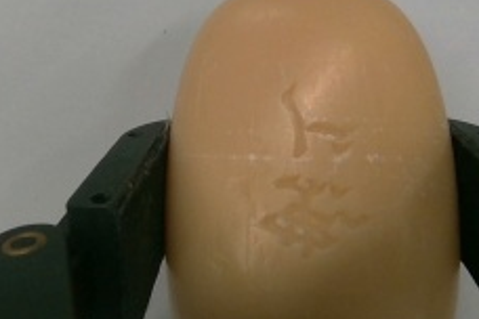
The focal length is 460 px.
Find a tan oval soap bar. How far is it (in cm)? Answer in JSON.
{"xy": [314, 257], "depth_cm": 6.8}
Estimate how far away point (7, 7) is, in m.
0.150
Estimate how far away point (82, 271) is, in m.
0.066
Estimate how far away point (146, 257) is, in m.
0.075
